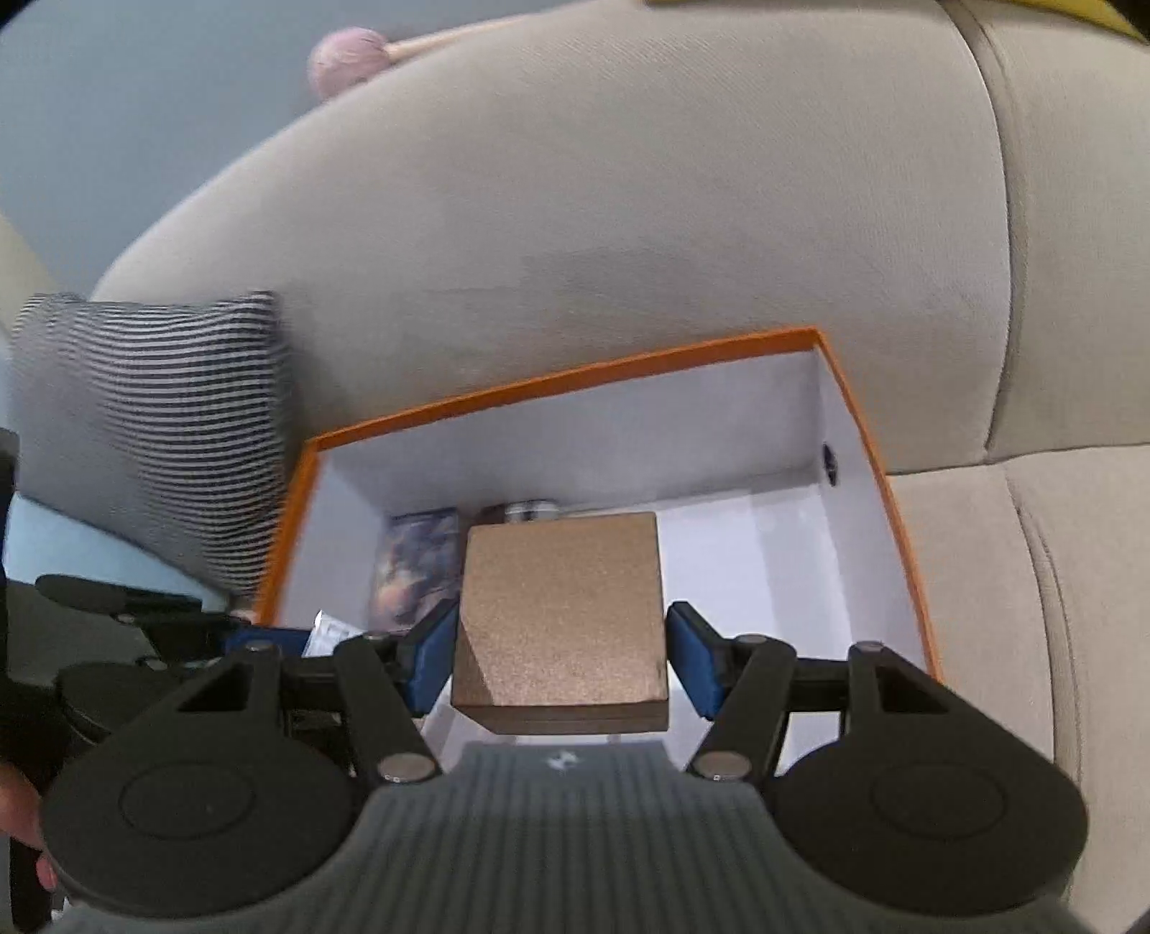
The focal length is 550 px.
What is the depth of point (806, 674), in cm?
8.5
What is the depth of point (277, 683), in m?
0.072
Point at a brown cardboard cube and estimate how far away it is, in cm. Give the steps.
Pixel: (560, 646)
Edges: (459, 630), (663, 621)
Span in the image = √((663 - 459)² + (630 - 621)²) = 204 px
Actual span ≈ 4.7 cm
Distance from the camera = focal length · actual span / span in the image = 550 · 4.7 / 204 = 12.7 cm
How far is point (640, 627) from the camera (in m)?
0.117
